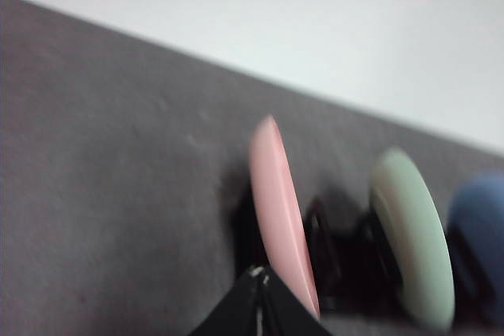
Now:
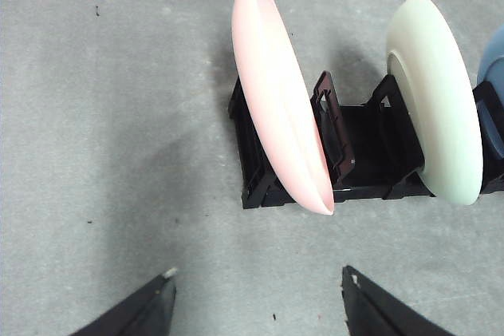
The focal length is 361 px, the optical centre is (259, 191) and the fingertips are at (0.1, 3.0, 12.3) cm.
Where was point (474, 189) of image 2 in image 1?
[448, 310]
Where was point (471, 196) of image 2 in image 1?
[445, 316]
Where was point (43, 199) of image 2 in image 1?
[45, 271]
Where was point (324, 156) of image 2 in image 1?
[311, 267]
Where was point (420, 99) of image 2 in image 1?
[398, 227]
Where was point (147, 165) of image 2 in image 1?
[150, 257]
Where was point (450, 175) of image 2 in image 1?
[427, 293]
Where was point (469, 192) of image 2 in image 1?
[443, 312]
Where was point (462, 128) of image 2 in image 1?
[435, 256]
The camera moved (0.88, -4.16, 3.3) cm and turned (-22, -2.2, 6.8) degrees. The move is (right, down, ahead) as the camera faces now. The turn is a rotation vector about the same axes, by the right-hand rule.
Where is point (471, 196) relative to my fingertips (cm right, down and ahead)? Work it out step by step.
In image 1: (445, 316)
Lens distortion: small
Without the rotation = (445, 316) rotated by (22, 2.2, -6.8) degrees = (459, 151)
Parallax in y = 151 - 196 = -45 px
Pixels from centre = 151 - 191 = -40 px
Depth = (focal length × move down - pixels from centre × move ahead) / parallax = (361 × (-4.16) - (-40) × 3.3) / (-45) = (-1501.76 - (-132)) / (-45) = -1369.76 / (-45) = 30.4 cm
Right of the camera ≈ 17.7 cm
Down from the camera ≈ 0.4 cm
Offset = (right, down, depth) - fingertips = (17.7, 0.4, 30.4) - (0.1, 3.0, 12.3) = (17.6, -2.6, 18.1) cm
Between the fingers? no
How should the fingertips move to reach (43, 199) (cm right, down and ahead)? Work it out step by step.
In image 1: (45, 271)
Lens distortion: small
Without the rotation = (45, 271) rotated by (22, 2.2, -6.8) degrees = (70, 154)
Parallax in y = 154 - 199 = -45 px
Pixels from centre = 154 - 191 = -37 px
Depth = (focal length × move down - pixels from centre × move ahead) / parallax = (361 × (-4.16) - (-37) × 3.3) / (-45) = (-1501.76 - (-122.1)) / (-45) = -1379.66 / (-45) = 30.7 cm
Right of the camera ≈ -18.2 cm
Down from the camera ≈ 0.6 cm
Offset = (right, down, depth) - fingertips = (-18.2, 0.6, 30.7) - (0.1, 3.0, 12.3) = (-18.3, -2.4, 18.4) cm
Between the fingers? no
